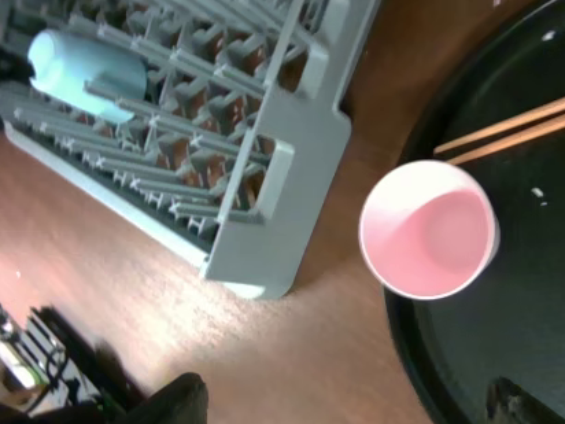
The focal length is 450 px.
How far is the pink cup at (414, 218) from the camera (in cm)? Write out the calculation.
Actual size ≈ 7.7 cm
Edges: (379, 183), (474, 278)
Size in pixels = √((474 - 379)² + (278 - 183)²) = 134 px
Distance from the camera = focal length × actual size / size in pixels = 450 × 7.7 / 134 = 25.9 cm
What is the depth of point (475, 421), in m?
0.314
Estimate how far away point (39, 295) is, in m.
0.604
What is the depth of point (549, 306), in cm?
29.5
